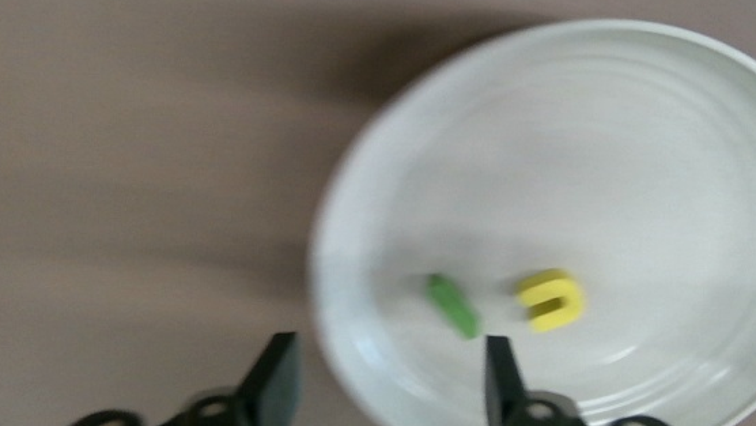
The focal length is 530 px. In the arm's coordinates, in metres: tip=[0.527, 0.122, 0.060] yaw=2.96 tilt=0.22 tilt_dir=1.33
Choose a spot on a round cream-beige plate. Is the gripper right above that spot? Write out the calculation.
Round cream-beige plate: at (698, 113)
Spot straight below the gripper: (402, 271)
Error right in the picture ≈ 0.111 m
Error up in the picture ≈ 0.066 m
Picture right, in the arm's axes = (cos(yaw), sin(yaw)) = (cos(2.96), sin(2.96)) = (-0.984, 0.181)
Picture up, in the arm's axes = (-sin(yaw), cos(yaw)) = (-0.181, -0.984)
Move = error right × picture right + error up × picture up = 0.111 × (-0.984, 0.181) + 0.066 × (-0.181, -0.984) = (-0.121, -0.045) m
Goal = tip + move = (0.527, 0.122) + (-0.121, -0.045) = (0.406, 0.077) m
Distance to move = √((-0.121)² + (-0.045)²) = 0.129 m
Lined up (within 0.02 m)? 0.129 ≥ 0.02, so no
